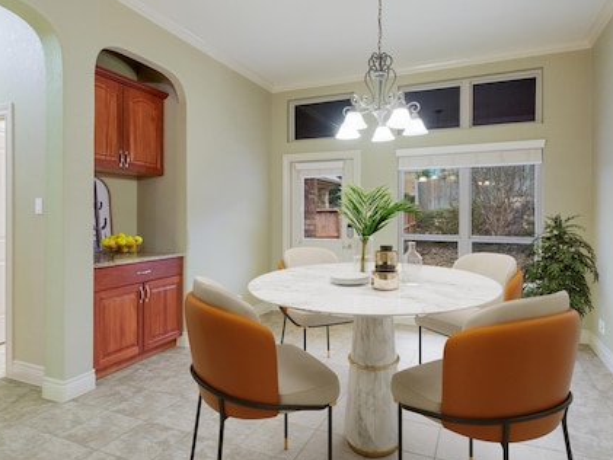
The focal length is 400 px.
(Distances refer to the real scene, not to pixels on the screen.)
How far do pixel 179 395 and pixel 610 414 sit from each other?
108 inches

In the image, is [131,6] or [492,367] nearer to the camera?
[492,367]

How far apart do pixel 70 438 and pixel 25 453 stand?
203 millimetres

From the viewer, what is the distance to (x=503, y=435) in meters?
1.34

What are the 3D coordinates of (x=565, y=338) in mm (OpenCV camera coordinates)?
(846, 351, 1316)

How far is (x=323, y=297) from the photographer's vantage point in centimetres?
174

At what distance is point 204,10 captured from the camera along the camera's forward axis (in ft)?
10.4

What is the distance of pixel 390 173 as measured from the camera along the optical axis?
4.52 meters

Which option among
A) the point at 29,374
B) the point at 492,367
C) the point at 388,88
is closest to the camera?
the point at 492,367

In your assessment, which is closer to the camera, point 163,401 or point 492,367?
point 492,367

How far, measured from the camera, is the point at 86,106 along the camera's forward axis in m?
2.70

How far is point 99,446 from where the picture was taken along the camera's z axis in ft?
7.07

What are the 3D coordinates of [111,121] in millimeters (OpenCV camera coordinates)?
(-1558, -873, 3167)

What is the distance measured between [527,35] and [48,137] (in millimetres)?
3997

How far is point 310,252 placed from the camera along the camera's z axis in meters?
3.18

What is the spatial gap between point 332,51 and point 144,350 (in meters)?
3.27

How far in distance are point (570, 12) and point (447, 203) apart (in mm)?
1982

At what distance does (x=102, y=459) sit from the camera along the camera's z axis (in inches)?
80.3

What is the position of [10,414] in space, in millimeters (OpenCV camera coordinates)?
(-1808, 1120, 2487)

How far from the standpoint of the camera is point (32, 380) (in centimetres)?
291

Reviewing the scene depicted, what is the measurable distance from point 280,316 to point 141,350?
1.91 meters

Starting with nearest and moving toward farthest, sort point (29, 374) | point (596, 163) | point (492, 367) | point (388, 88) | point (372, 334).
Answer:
point (492, 367)
point (372, 334)
point (29, 374)
point (596, 163)
point (388, 88)

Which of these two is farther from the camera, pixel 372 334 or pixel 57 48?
pixel 57 48
